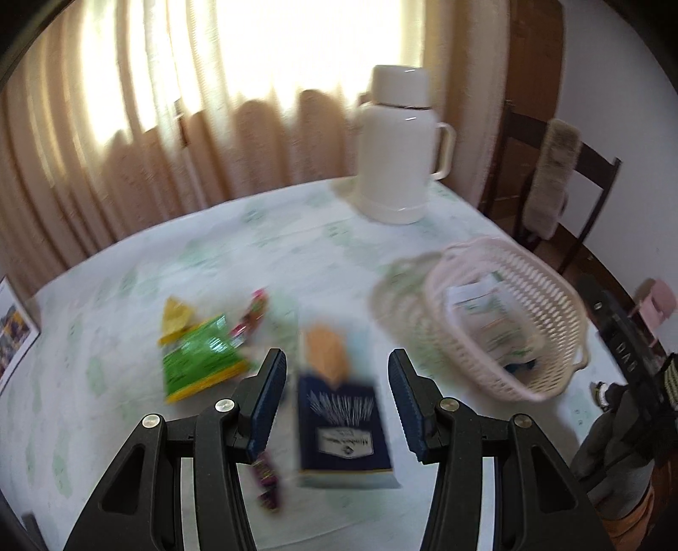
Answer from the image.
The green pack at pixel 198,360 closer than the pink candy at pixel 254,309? Yes.
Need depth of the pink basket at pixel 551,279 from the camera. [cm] 22.4
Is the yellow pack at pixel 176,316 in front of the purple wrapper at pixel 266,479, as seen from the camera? No.
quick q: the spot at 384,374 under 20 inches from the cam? Yes.
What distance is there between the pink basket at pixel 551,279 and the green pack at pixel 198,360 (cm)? 38.3
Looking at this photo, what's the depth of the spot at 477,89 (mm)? 740
